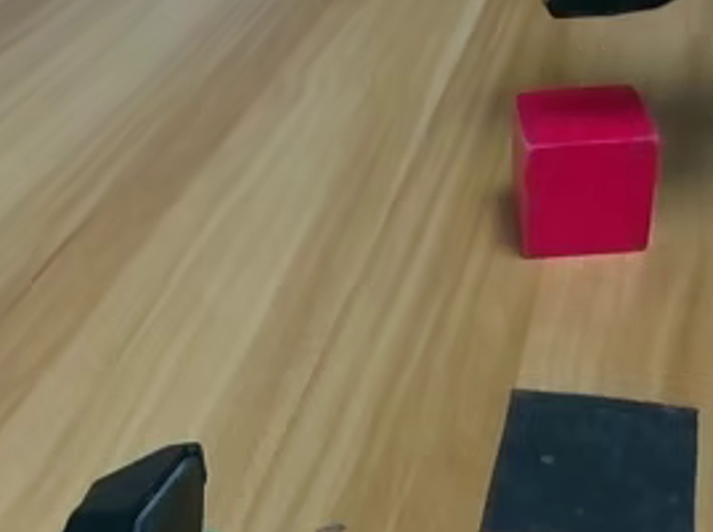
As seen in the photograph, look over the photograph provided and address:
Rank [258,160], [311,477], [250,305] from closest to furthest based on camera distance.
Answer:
[311,477], [250,305], [258,160]

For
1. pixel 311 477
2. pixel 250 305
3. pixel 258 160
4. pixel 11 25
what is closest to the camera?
pixel 311 477

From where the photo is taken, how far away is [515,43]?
1.585 ft

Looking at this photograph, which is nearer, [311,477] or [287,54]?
[311,477]

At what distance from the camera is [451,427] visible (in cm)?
27.8

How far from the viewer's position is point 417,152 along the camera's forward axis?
0.408 meters

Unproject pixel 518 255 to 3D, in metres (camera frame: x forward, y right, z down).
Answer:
(0.345, 0.053, -0.003)

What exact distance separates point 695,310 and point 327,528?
136mm

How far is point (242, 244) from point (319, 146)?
0.235ft

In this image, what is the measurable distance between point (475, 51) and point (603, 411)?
245mm

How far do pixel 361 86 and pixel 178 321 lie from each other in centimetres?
17.3

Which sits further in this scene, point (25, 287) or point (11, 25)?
point (11, 25)

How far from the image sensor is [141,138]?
0.436 m

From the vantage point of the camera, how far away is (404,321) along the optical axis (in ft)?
1.051

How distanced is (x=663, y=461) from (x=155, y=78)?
0.311 meters

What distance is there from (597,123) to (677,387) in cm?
8.8

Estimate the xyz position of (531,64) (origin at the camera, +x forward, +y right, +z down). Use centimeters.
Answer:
(46.3, 7.5, -8.5)

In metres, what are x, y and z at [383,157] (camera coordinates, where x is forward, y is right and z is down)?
(0.408, 0.010, -0.040)

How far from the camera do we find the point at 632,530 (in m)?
0.240

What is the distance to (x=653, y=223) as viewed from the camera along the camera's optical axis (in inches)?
13.96

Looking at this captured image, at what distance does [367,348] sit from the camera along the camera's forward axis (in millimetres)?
310

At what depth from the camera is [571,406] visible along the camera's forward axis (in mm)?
279

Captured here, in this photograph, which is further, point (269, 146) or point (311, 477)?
point (269, 146)
